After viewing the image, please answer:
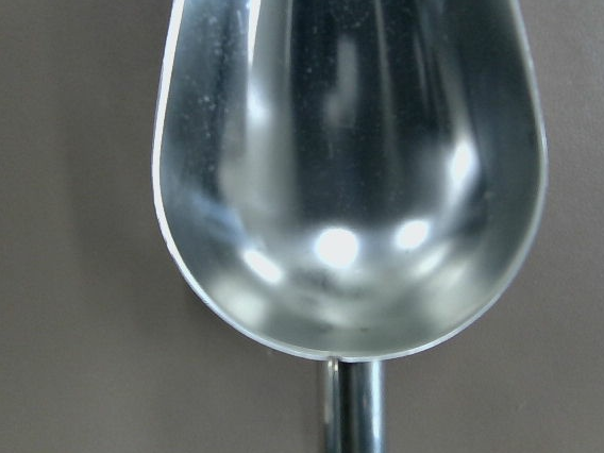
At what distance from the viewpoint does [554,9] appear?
154mm

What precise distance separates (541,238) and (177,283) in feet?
0.414

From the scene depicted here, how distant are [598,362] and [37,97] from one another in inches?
8.38

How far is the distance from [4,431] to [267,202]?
133 mm

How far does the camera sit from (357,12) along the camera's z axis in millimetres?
151

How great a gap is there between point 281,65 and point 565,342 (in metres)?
0.137

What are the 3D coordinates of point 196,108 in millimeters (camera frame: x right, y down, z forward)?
(-32, -35, 148)

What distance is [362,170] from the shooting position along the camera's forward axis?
15.5 cm

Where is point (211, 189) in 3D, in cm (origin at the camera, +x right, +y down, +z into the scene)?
(-2.7, -1.1, 14.8)

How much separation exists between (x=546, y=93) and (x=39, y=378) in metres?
0.201

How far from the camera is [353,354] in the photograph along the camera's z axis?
0.135 metres

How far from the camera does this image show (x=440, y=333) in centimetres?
14.0

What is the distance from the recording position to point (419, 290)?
148mm

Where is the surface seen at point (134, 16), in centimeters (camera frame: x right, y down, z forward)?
(-5.4, -6.7, 15.6)

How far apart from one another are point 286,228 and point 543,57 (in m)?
0.099

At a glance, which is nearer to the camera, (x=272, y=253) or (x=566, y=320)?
(x=272, y=253)

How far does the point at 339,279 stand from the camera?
15.0 cm

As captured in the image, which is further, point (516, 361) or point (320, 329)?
point (516, 361)

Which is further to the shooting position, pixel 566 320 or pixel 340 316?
pixel 566 320

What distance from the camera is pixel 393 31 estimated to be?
15.1cm

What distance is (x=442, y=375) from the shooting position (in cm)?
17.6
